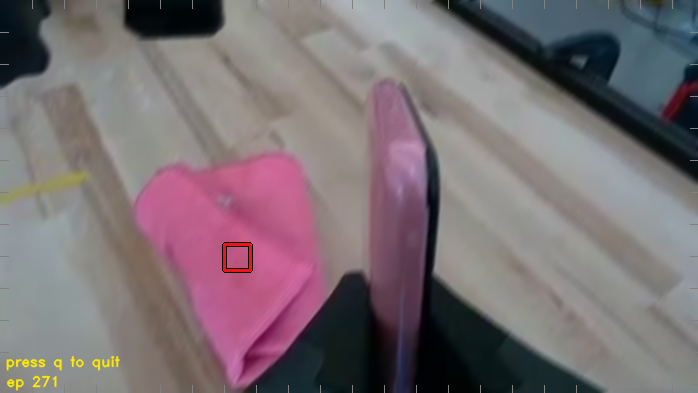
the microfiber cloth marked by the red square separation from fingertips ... 20.2 centimetres
